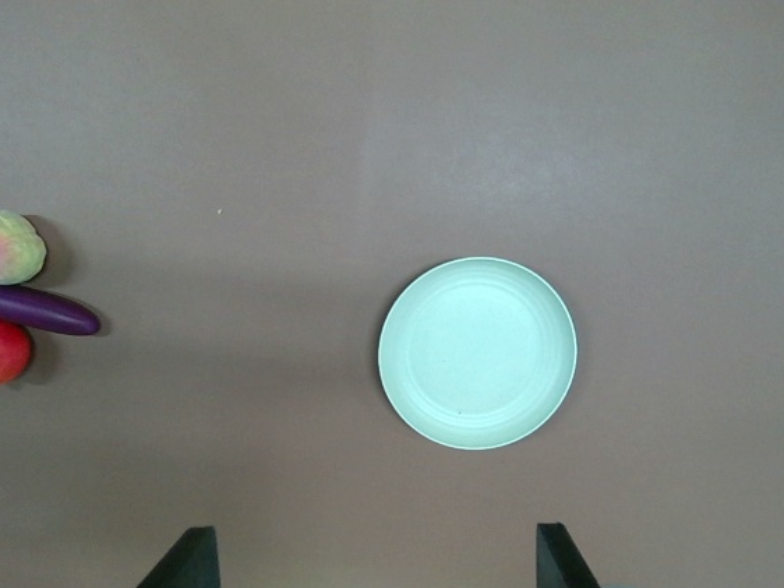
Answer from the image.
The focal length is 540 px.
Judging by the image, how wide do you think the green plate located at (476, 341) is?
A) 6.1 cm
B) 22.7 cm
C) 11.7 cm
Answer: B)
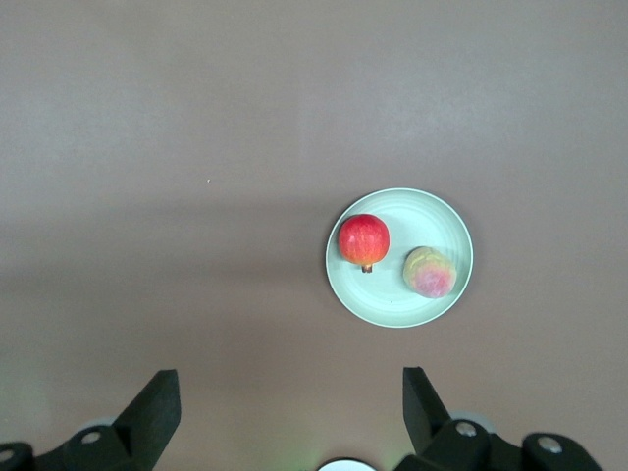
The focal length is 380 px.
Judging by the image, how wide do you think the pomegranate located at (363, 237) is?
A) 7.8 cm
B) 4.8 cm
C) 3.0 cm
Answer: A)
